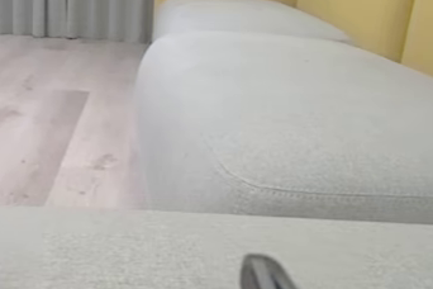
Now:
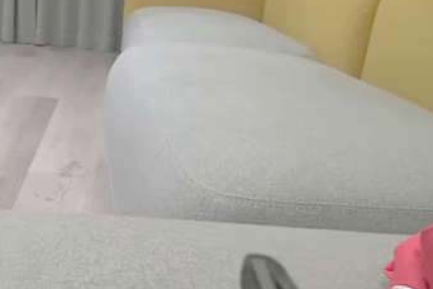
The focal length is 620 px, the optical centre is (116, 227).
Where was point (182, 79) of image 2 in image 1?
[216, 68]
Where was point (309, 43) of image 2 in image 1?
[346, 28]
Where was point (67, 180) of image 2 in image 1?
[100, 174]
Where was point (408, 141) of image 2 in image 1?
out of view
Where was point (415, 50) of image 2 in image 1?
out of view
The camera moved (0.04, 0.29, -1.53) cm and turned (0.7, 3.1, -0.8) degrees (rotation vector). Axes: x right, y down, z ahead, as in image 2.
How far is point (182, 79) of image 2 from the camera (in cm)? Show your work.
In image 1: (216, 68)
Lens distortion: small
With the camera's turn undone = (216, 68) rotated by (-0.7, -3.1, 0.8) degrees = (184, 78)
Shift in x = 184 - 182 = 2 px, too small to triangulate
Depth by eye: about 112.6 cm
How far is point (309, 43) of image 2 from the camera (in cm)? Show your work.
In image 1: (346, 28)
Lens distortion: small
With the camera's turn undone = (346, 28) rotated by (-0.7, -3.1, 0.8) degrees = (310, 43)
Shift in x = 310 - 309 = 1 px, too small to triangulate
Depth by eye: about 208.4 cm
